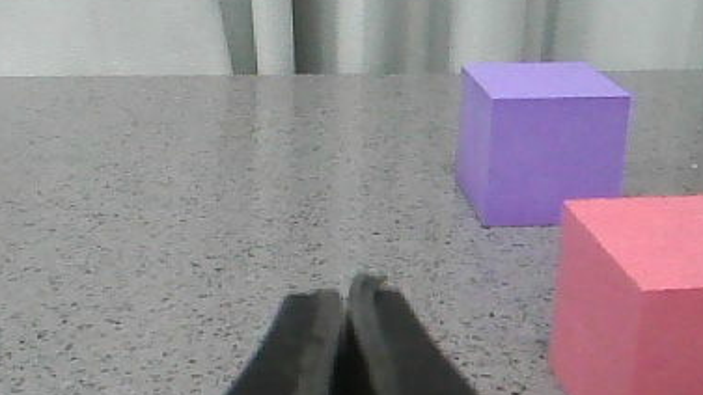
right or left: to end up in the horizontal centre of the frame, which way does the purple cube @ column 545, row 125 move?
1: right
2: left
2: left
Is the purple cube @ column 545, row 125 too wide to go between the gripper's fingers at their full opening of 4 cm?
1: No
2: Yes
2: Yes
